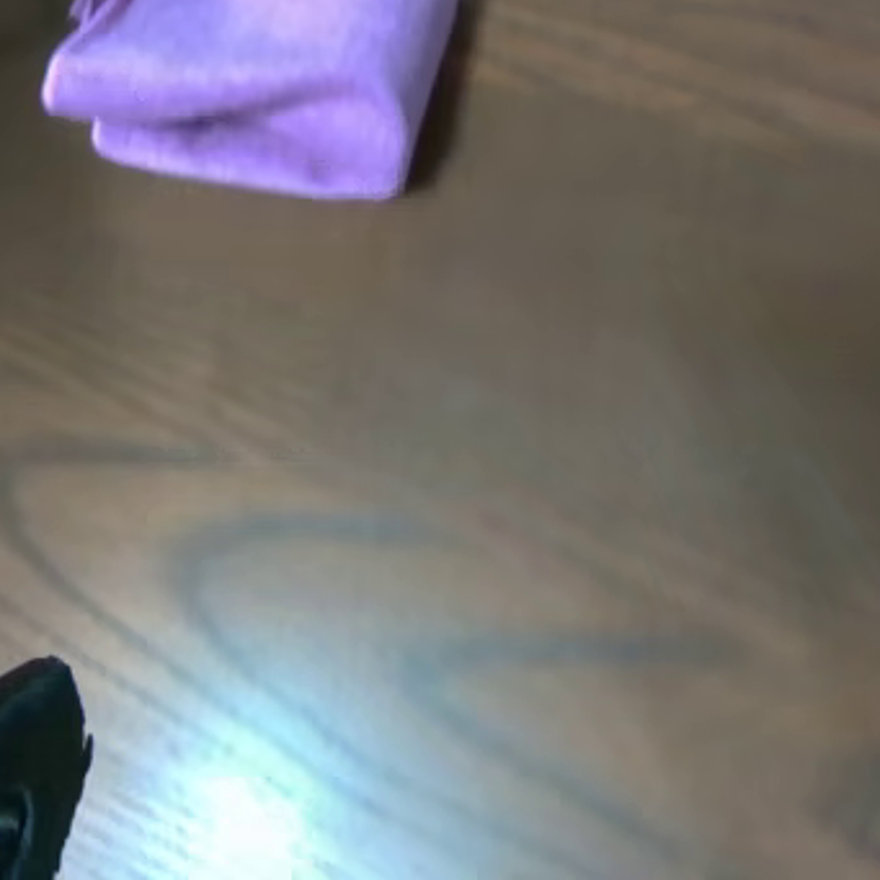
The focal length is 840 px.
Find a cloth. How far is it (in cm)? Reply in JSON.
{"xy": [246, 65], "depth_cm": 30.7}
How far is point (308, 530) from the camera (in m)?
0.302
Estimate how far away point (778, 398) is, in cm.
28.3
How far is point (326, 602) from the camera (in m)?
0.293
